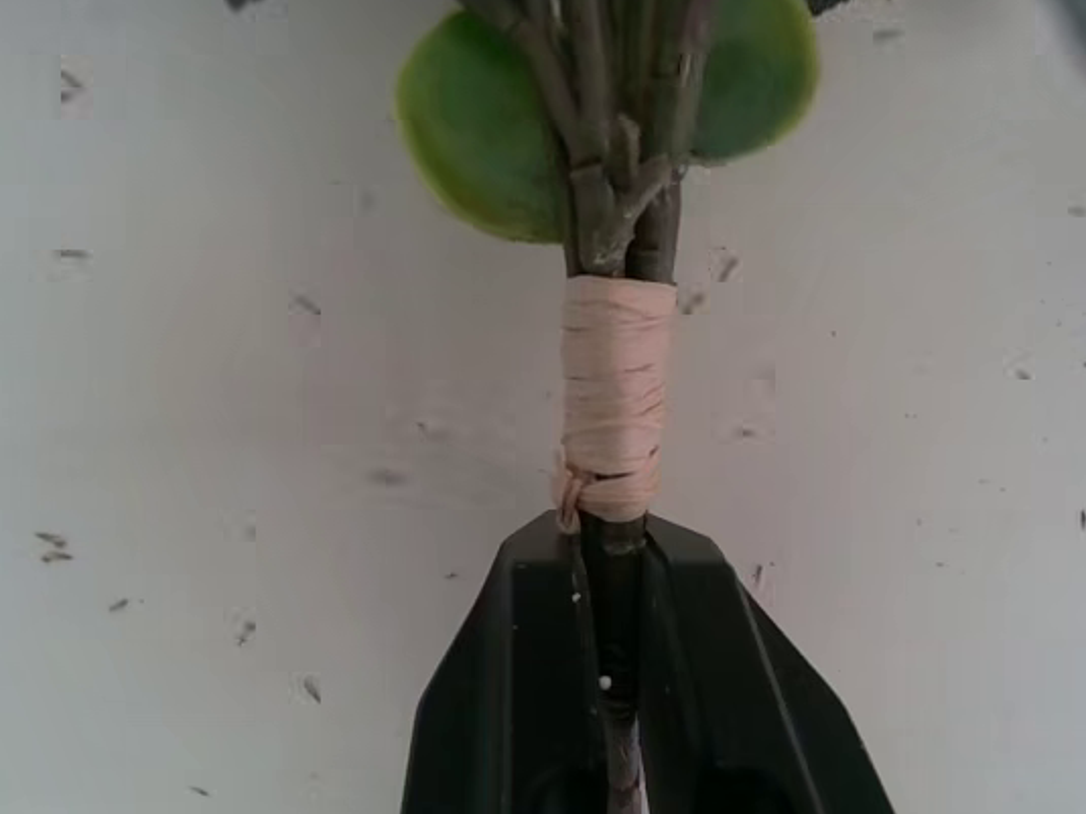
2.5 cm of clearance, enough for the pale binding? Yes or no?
yes
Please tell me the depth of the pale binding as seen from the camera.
about 8.2 cm
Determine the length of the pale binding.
about 2.5 cm
